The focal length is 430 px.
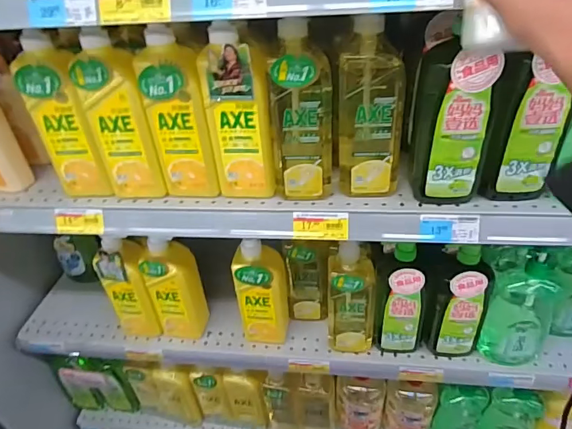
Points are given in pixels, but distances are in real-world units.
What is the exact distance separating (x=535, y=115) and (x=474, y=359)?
0.48m

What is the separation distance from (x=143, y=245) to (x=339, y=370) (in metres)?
0.44

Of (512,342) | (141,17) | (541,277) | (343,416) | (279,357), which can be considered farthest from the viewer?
(343,416)

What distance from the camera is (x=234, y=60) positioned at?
0.52 metres

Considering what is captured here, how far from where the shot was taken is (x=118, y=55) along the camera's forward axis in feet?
1.77

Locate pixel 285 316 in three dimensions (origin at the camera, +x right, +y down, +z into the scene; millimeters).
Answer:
(-1, 204, 855)

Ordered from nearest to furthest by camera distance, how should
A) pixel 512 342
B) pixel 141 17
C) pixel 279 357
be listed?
pixel 141 17
pixel 512 342
pixel 279 357

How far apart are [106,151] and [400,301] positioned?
525 mm

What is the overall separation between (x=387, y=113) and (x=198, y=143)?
0.843 ft

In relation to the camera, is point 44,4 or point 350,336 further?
point 350,336

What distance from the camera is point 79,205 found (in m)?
0.66

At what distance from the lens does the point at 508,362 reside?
76.6 cm

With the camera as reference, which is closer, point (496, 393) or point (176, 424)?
point (496, 393)

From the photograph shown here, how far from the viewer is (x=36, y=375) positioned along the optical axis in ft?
3.41

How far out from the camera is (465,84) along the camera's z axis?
19.56 inches

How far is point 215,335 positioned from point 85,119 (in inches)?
19.74

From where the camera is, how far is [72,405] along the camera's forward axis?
1.12 m

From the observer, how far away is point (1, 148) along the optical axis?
66.6 cm

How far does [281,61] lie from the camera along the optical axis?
0.51 m

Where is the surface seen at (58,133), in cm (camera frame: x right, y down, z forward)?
(-32.1, -11.3, 60.4)

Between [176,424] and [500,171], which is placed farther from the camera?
[176,424]

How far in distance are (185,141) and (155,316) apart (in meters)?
0.42

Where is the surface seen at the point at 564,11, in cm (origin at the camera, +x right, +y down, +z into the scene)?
(19.9, -14.5, 30.7)
